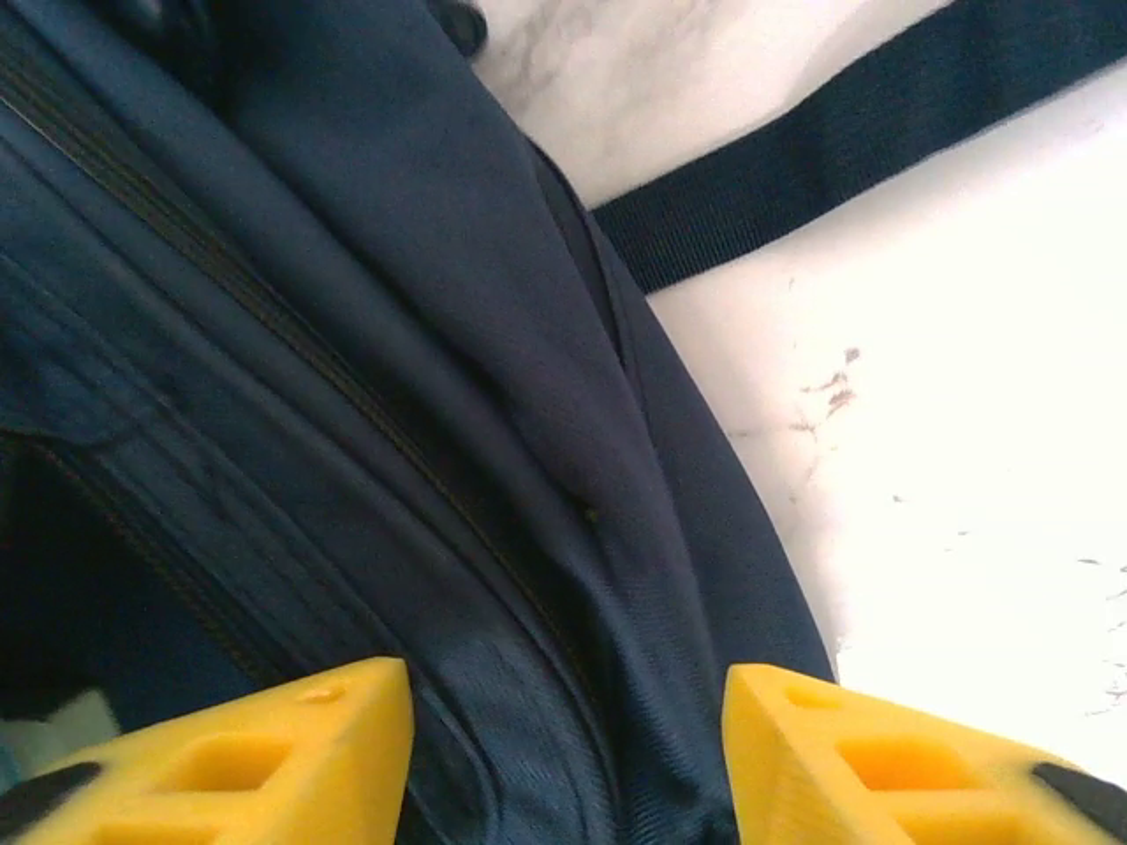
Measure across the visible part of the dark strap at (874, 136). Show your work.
Real size ~ 2.3 cm
Endpoints: (841, 73), (893, 172)
Apparent size = sqrt((893 - 841)**2 + (172 - 73)**2) = 112 px
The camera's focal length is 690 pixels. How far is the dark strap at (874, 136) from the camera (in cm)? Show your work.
Depth = focal length * real size / apparent size = 690 * 2.3 / 112 = 14.2 cm
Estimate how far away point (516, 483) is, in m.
0.126
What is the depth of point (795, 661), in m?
0.152
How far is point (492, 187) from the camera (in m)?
0.126
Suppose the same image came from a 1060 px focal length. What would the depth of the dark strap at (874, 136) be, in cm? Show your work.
Depth = focal length * real size / apparent size = 1060 * 2.3 / 112 = 21.8 cm
